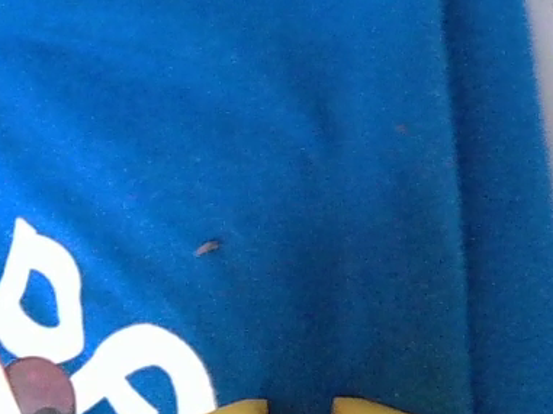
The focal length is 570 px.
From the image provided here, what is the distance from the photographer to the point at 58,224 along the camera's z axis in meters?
0.11

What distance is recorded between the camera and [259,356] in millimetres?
92

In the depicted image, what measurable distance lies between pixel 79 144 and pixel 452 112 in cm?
6.7

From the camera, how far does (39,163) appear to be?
0.11m

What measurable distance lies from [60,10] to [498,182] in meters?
0.09

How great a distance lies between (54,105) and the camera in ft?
0.36

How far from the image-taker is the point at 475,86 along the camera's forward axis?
0.08 meters

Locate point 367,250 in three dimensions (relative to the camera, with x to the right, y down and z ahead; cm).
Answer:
(1.4, 0.7, 8.7)

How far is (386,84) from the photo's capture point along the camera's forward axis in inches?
3.33

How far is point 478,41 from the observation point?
7.8cm

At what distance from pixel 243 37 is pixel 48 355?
7.0 centimetres

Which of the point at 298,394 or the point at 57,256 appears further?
the point at 57,256

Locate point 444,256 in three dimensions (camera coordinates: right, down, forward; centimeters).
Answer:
(2.5, 0.7, 8.2)

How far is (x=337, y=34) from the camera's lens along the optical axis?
0.09 metres

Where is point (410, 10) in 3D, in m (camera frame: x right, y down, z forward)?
(0.019, -0.028, 0.082)

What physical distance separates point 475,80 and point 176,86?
0.163 ft

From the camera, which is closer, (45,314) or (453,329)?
(453,329)

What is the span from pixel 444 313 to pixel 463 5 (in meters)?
0.04

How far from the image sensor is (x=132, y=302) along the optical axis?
102 mm

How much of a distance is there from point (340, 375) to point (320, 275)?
16 millimetres
